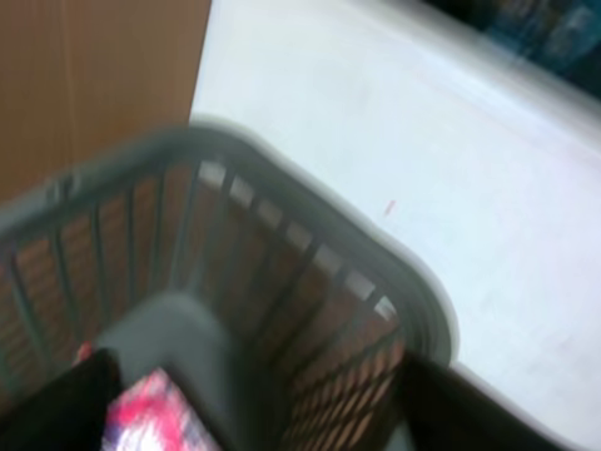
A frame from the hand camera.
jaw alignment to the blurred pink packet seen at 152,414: Left: 99 mm, down: 265 mm
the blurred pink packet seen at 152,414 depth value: 393 mm
